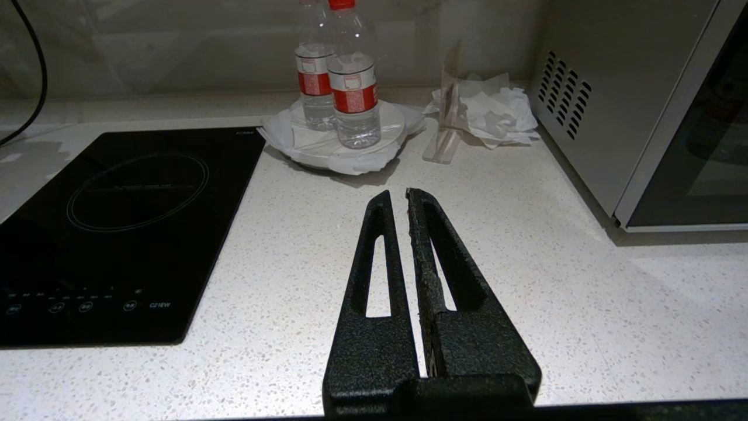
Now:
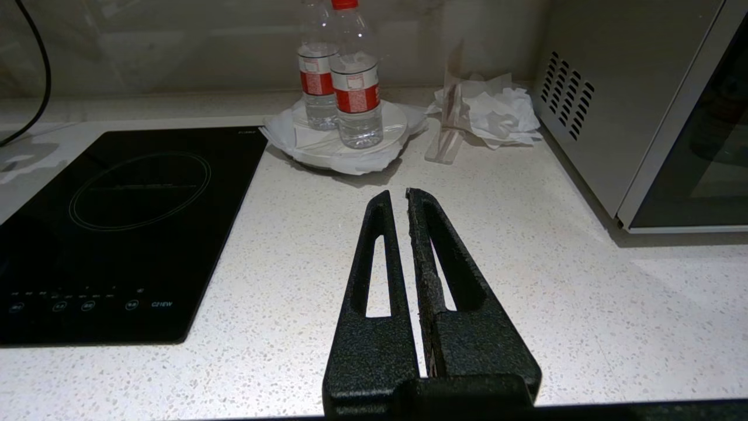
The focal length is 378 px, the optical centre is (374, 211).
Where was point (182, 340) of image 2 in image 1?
[180, 341]
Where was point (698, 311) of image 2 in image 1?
[695, 309]
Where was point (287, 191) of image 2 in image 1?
[285, 191]
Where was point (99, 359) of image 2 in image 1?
[97, 361]
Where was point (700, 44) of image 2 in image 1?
[695, 43]
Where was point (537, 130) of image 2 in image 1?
[535, 129]
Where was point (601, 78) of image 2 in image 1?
[598, 77]
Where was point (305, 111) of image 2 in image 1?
[303, 111]
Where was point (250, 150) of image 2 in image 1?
[248, 150]
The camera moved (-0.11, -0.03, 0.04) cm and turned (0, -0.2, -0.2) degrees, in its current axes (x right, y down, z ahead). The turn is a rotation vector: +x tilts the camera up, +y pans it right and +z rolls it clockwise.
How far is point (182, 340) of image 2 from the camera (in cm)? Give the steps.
In image 1: (180, 341)
Lens distortion: small
Without the rotation = (180, 341) rotated by (0, 0.2, 0.2) degrees = (181, 340)
Parallax in x = 181 - 182 = -1 px, too small to triangulate
Depth ~ 36.4 cm
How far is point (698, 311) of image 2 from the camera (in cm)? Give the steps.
In image 1: (695, 309)
Lens distortion: small
Without the rotation = (695, 309) rotated by (0, 0.2, 0.2) degrees = (697, 310)
Parallax in x = 697 - 698 = -1 px, too small to triangulate
Depth ~ 37.2 cm
